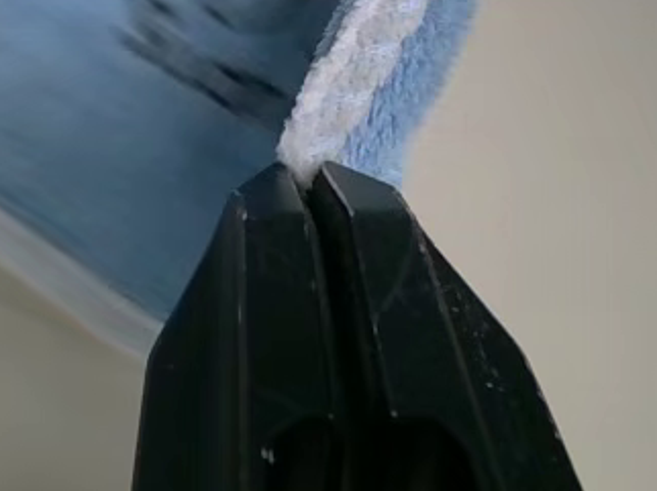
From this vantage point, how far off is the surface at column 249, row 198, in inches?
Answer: About 3.3 inches.
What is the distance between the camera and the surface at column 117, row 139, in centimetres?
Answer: Roughly 16.3 centimetres from the viewpoint.
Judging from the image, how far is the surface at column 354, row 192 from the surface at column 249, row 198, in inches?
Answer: I get 0.4 inches.
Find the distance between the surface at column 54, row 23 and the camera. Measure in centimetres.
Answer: The depth is 16.2 centimetres.
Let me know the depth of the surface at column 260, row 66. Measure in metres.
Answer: I'd say 0.169 metres.
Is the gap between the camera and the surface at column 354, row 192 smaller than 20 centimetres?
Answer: yes
